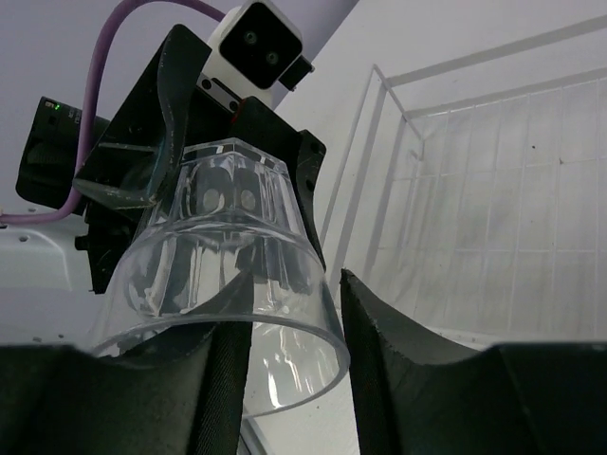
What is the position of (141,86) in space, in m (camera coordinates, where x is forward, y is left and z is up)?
(0.183, 0.080, 0.071)

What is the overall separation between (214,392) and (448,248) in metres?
0.357

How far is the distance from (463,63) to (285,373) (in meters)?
0.345

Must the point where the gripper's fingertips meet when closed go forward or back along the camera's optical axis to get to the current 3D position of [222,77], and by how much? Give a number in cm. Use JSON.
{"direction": "forward", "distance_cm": 7.9}

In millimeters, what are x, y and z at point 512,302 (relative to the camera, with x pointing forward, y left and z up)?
(333, -191, -67)

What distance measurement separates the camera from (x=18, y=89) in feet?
1.750

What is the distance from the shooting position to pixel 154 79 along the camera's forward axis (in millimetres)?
181

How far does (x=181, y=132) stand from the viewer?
5.65 inches

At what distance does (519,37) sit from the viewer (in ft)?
1.511

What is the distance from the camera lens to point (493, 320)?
336mm

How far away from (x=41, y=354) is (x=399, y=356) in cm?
5.5

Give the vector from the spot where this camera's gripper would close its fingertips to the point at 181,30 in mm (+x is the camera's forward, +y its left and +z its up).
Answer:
(37, 59, 121)

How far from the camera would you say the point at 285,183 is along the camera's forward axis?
0.154 meters

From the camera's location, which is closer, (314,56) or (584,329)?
(584,329)

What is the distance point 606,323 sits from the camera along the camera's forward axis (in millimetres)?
289

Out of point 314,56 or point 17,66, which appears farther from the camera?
point 314,56

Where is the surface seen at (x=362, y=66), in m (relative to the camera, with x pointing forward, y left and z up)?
(0.617, -0.102, 0.271)

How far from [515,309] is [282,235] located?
0.957 ft

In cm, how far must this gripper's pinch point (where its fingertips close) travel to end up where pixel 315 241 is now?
3.3

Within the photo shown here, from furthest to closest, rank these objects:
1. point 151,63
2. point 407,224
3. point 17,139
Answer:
point 17,139 → point 407,224 → point 151,63

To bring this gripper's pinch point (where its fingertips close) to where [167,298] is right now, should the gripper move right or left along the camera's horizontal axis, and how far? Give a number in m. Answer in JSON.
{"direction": "left", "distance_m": 0.036}

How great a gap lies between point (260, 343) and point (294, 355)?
0.016 meters

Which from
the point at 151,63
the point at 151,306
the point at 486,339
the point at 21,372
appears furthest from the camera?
the point at 486,339

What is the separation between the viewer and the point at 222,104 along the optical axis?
220 millimetres

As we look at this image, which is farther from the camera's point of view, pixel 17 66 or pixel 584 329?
pixel 17 66

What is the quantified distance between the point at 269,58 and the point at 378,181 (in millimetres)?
287

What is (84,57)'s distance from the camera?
560mm
